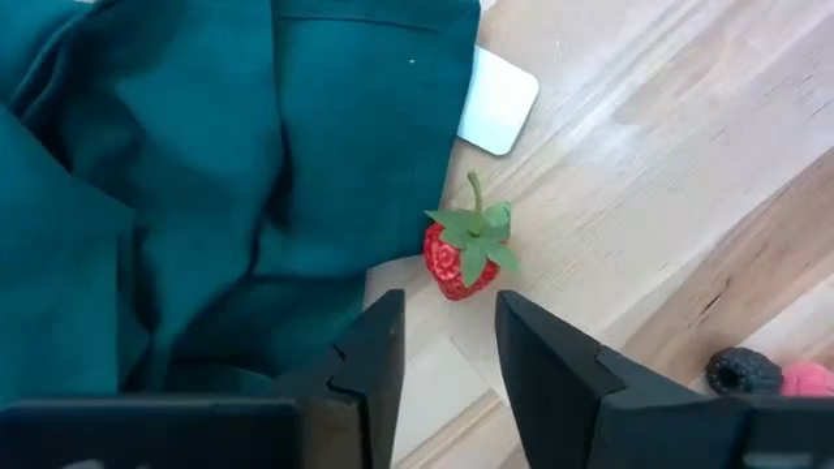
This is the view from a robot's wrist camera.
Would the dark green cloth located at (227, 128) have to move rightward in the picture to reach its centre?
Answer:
Yes
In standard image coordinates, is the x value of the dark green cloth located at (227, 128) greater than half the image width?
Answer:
No
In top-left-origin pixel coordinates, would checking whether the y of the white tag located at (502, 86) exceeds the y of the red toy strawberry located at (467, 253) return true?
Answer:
No
